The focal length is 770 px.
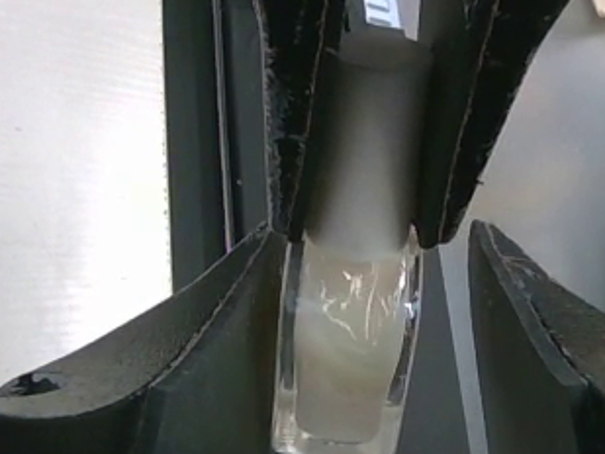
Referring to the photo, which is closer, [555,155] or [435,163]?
[435,163]

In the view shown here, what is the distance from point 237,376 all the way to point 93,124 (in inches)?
12.21

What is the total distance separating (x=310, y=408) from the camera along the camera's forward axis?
119 millimetres

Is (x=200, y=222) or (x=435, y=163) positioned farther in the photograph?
(x=200, y=222)

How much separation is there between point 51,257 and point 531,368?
308 mm

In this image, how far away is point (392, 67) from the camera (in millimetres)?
95

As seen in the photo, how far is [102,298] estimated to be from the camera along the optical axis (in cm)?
37.2

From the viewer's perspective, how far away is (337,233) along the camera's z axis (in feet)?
0.356

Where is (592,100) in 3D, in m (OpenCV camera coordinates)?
(0.236, -0.102, 0.599)

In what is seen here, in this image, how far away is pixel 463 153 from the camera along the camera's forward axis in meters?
0.097

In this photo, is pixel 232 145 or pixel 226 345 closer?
pixel 226 345

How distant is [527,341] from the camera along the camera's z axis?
0.092 metres

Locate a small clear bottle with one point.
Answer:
[339, 355]

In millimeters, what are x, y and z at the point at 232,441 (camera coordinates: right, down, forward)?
(-9, 28, 104)

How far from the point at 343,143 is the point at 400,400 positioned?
0.044 m

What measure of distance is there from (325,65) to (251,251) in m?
0.050

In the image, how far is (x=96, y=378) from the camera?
8.1 centimetres

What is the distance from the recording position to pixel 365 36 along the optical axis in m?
0.100
